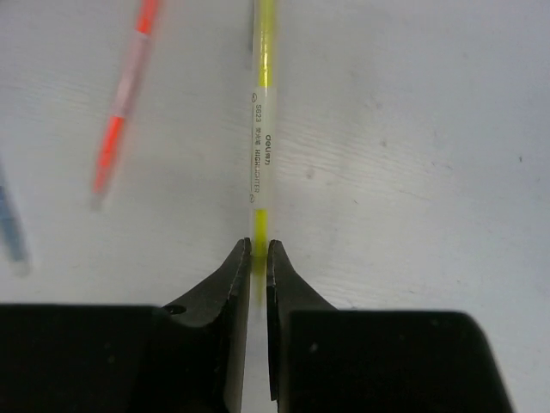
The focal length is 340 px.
<question>how far is point (465,128) from point (271,139) in real life
Answer in centimetres. Round it. Write numbers in words.</question>
<answer>thirteen centimetres</answer>
<question>Find the real distance, not the image one, between point (223,203) and point (449,308). Answer in centimetres. Round it. Write numbers in words.</question>
<answer>fifteen centimetres</answer>
<question>Looking at this photo, what's the depth of point (224,210)? Answer in centimetres. Round it. Write numbers in words.</question>
<answer>twenty centimetres</answer>
<question>What's the distance from my viewpoint to point (390,62)? Answer in centimetres. Round it. Write numbers in words.</question>
<answer>twenty centimetres</answer>
<question>How distant is point (72,151) from point (390,62)? Answer in centimetres. Round it. Write numbers in words.</question>
<answer>twenty centimetres</answer>
